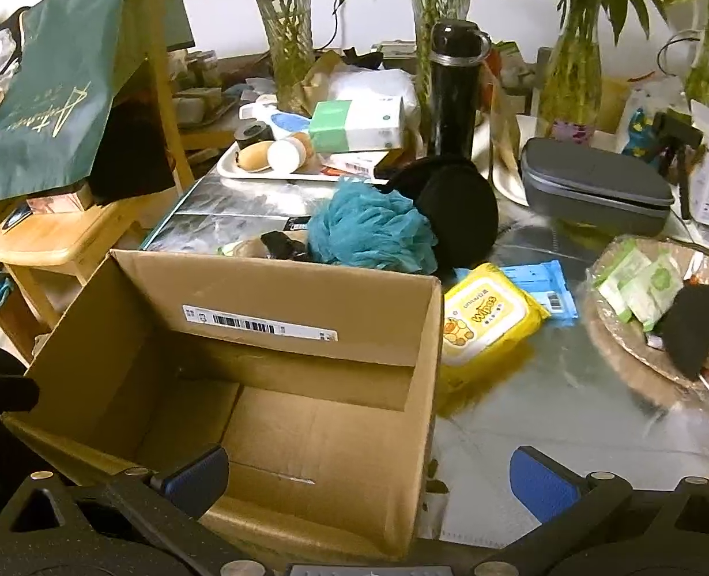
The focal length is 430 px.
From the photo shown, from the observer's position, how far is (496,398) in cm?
40.1

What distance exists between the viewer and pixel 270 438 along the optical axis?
0.379 meters

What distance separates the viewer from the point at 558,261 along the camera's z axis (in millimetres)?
504

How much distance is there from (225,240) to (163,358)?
242 mm

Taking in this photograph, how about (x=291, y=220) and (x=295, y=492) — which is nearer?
(x=295, y=492)

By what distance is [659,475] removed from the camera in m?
0.321

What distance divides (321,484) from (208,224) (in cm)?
42.3

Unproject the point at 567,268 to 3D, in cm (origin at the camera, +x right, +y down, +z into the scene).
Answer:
(26.4, -3.0, 49.6)

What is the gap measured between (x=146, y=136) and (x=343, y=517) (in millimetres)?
830

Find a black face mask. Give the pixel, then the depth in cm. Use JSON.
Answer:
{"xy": [694, 330], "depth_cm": 35.4}

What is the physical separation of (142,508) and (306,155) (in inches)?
24.37

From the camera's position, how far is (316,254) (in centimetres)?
47.4

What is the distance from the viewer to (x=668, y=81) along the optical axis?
532mm

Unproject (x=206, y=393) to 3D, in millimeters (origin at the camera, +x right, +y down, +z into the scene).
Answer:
(-150, 102, 409)

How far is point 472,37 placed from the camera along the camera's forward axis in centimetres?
44.2

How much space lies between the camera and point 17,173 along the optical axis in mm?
701

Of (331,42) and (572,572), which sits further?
(331,42)

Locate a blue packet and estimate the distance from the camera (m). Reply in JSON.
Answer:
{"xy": [542, 283], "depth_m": 0.462}
